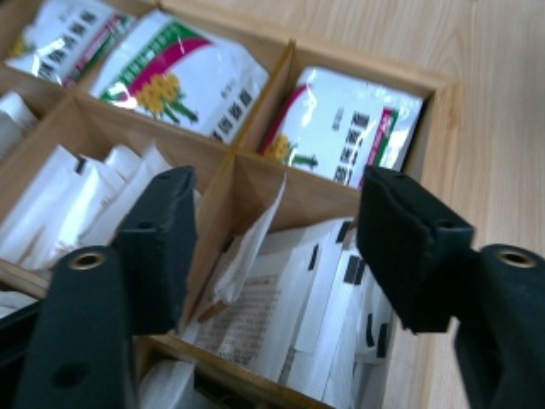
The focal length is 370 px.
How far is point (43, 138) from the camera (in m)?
0.140
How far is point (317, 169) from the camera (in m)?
0.158
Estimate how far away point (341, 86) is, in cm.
17.1
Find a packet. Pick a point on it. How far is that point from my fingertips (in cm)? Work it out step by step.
Where the fingertips would meet: pixel (268, 188), depth ≈ 10.8 cm
Packet: pixel (343, 128), depth ≈ 16.4 cm
Forward = object depth − fingertip depth = 16.4 − 10.8 = 5.6 cm
Right of the fingertips ≈ 3.6 cm
Down from the fingertips ≈ -2.9 cm
Total distance = √(forward² + right² + down²) = √(5.6² + 3.6² + (-2.9)²) = 7.3 cm
